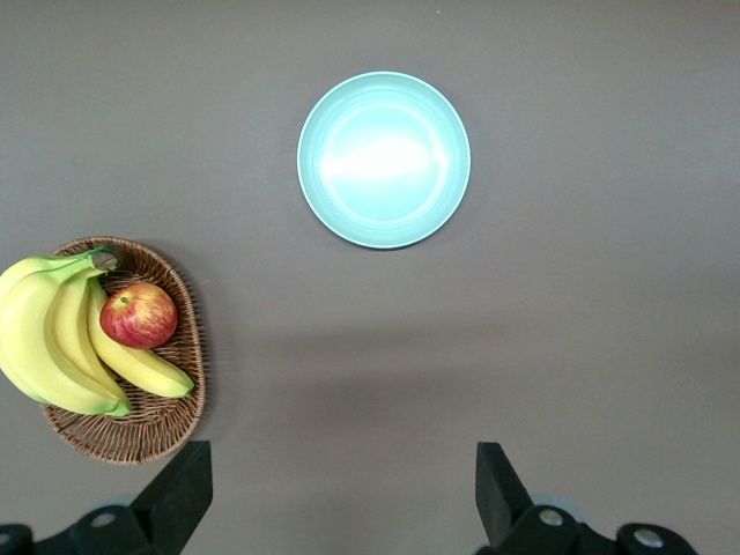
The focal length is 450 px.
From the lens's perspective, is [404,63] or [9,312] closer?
[9,312]

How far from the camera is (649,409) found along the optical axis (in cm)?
56.7

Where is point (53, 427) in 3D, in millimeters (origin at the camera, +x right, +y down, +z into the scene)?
(-383, 173, 531)

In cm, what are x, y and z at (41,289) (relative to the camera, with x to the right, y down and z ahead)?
(-33.4, 0.7, 44.6)

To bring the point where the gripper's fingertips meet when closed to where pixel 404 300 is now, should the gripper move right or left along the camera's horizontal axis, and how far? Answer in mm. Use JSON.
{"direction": "right", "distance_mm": 48}

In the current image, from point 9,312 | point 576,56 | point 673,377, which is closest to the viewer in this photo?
point 9,312

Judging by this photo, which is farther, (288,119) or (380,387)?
(380,387)

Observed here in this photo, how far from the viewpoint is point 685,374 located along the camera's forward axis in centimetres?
56.1

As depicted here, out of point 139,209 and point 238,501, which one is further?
point 238,501

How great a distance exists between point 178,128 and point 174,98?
34 mm

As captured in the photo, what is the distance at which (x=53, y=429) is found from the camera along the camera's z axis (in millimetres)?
574

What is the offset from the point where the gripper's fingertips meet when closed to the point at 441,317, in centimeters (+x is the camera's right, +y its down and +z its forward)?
(9.3, -1.9, 38.8)

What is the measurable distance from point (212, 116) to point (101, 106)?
0.13 meters

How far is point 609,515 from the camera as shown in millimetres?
584

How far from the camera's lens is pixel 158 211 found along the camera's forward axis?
53.7 cm

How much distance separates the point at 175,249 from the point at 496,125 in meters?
0.41

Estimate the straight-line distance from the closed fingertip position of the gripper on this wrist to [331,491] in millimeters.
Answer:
470

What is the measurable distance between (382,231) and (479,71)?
0.713 feet

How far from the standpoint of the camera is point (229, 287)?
0.55 metres

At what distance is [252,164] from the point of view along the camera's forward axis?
53.0 cm

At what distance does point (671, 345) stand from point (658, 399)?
7.2 cm

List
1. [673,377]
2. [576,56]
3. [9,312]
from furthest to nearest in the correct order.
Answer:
[673,377] → [576,56] → [9,312]

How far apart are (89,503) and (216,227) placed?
40.7cm

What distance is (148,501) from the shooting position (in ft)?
0.37

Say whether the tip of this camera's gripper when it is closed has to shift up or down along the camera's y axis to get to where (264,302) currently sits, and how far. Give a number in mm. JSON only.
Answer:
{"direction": "up", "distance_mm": 38}

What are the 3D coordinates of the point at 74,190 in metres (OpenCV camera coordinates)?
(-0.360, -0.111, 0.535)

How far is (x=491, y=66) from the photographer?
516 mm
